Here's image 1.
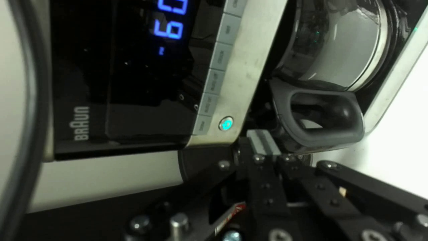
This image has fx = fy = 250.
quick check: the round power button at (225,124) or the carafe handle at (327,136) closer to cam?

The round power button.

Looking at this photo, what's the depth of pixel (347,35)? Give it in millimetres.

236 millimeters.

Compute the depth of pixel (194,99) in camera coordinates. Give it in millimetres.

167 millimeters.

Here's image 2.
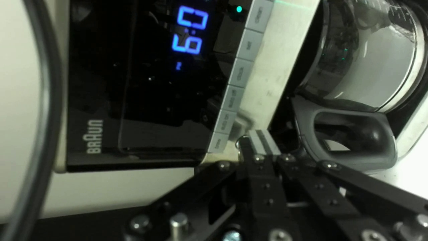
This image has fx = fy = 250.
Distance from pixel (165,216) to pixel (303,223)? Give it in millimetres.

50 millimeters.

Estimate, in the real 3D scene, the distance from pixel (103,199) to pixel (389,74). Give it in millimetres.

479 millimeters.

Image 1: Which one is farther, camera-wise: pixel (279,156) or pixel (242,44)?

Pixel (242,44).

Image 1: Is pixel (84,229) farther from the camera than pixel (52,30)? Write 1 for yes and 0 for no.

1

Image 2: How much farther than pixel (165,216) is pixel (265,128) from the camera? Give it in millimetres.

96 millimeters.

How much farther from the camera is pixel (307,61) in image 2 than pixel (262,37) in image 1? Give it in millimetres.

28 millimeters.

